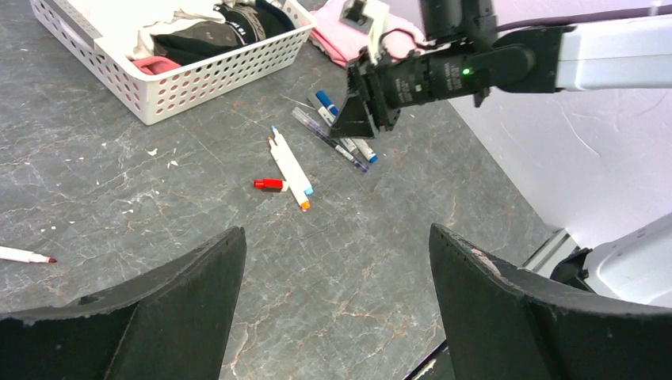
one word, left or right: which side of the blue-ended pen @ <372, 157> is the basket @ <159, 95> on in the picture?
Answer: left
Where is the blue-ended pen @ <372, 157> vertically in the frame compared to the basket @ <159, 95>, up or down?
Answer: down
